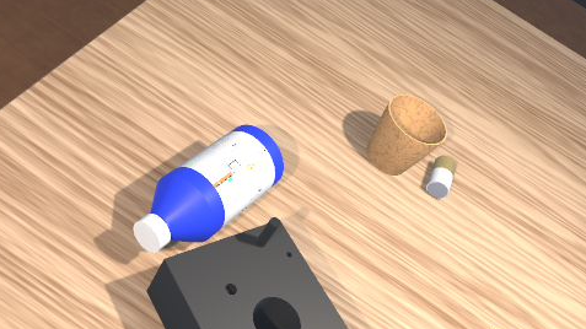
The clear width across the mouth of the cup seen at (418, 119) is 7.0 cm.
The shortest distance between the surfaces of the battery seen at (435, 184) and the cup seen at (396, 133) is 2.4 cm.
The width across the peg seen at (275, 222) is 0.9 cm.
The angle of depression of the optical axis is 44 deg.
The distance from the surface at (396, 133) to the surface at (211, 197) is 24.8 cm.
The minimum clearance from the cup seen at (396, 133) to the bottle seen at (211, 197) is 14.9 cm.
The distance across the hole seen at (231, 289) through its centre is 1.0 cm.
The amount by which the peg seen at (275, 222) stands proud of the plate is 3.3 cm.
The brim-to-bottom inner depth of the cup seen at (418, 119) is 6.3 cm.
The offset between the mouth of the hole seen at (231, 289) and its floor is 0.8 cm.
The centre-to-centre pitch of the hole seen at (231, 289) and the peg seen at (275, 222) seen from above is 5.5 cm.
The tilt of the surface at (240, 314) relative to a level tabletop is 0 deg.
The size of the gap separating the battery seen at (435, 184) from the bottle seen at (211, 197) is 20.6 cm.
